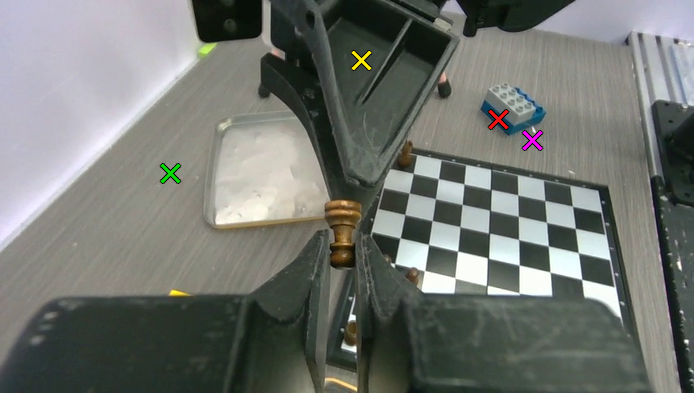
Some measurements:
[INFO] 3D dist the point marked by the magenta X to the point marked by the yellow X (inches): 16.8
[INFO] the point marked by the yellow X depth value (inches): 6.4
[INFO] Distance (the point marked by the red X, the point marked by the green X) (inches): 18.3
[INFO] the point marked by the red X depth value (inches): 20.2
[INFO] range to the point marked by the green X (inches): 18.3
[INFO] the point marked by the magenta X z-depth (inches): 19.8
